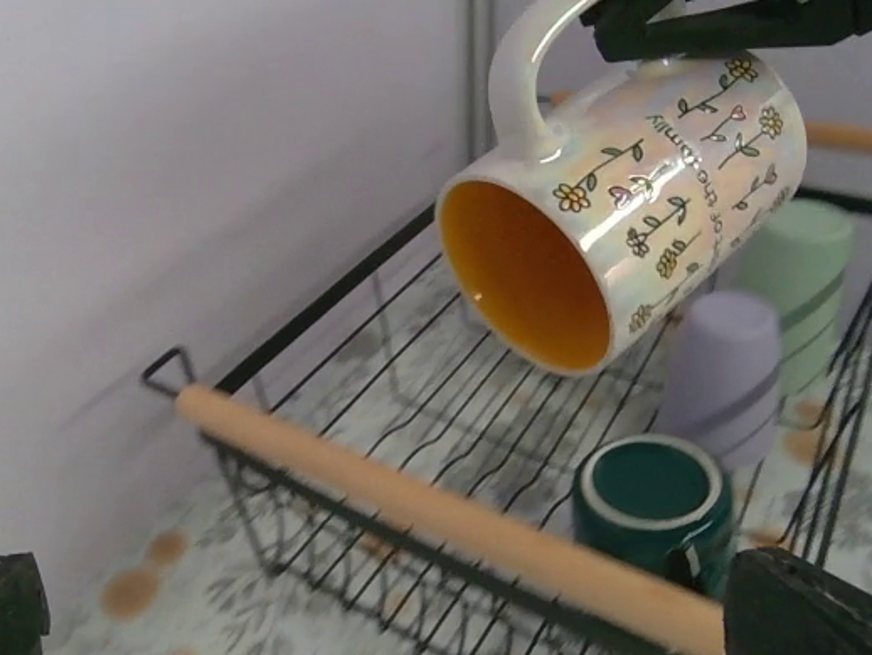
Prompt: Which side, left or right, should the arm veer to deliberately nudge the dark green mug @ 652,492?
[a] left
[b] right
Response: b

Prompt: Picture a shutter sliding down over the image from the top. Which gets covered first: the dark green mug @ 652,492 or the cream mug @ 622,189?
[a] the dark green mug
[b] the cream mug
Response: b

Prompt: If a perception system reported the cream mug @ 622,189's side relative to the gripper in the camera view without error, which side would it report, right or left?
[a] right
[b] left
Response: a

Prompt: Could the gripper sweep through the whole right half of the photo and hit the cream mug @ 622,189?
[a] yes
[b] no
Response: a

